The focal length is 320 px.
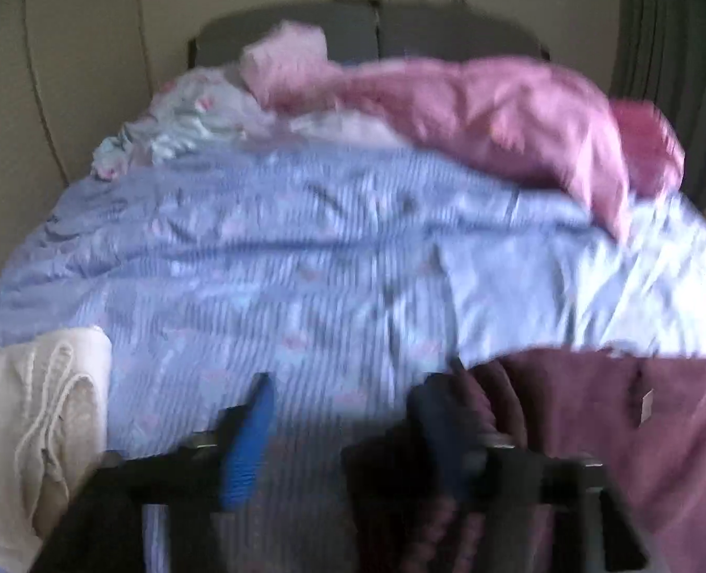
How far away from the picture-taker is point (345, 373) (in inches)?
8.79

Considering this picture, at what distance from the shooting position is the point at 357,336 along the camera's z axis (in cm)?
24.4

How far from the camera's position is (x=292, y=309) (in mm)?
262

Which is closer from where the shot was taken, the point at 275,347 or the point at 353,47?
the point at 275,347

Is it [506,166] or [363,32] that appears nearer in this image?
[506,166]

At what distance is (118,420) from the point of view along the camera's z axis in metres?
0.187

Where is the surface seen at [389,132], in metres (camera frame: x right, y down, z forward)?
(0.053, -0.224, 0.427)

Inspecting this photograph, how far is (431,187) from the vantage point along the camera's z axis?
1.173 ft

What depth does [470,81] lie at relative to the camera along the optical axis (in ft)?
1.316

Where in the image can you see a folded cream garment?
(23, 439)

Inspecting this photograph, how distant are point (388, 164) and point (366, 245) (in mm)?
144

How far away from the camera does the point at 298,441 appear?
7.45 inches

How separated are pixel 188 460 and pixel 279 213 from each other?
297 millimetres

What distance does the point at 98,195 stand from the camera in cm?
46.0

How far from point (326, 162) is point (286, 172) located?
5.4 cm

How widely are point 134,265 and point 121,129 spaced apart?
71.3cm

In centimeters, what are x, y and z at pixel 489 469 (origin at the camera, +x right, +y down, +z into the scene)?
(3.1, 4.1, 5.9)
